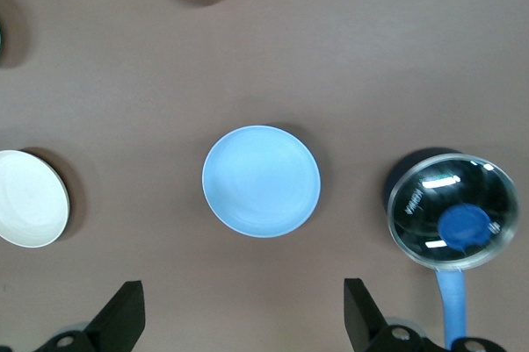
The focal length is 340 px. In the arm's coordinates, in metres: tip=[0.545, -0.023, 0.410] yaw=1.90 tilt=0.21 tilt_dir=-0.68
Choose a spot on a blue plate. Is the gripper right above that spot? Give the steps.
Blue plate: at (261, 182)
Going straight down, the gripper lands at: (301, 144)
Gap right in the picture: about -0.069 m
Gap up in the picture: about -0.072 m
Picture right, in the arm's axes = (cos(yaw), sin(yaw)) = (cos(1.90), sin(1.90)) = (-0.323, 0.946)
Picture up, in the arm's axes = (-sin(yaw), cos(yaw)) = (-0.946, -0.323)
Move = gap right * picture right + gap up * picture up = -0.069 * (-0.323, 0.946) + (-0.072) * (-0.946, -0.323) = (0.090, -0.042) m
Target = tip + move = (0.545, -0.023) + (0.090, -0.042) = (0.635, -0.065) m
Length of the move = sqrt(0.090^2 + (-0.042)^2) = 0.099 m
Lined up (within 0.02 m)? 0.099 >= 0.02, so no
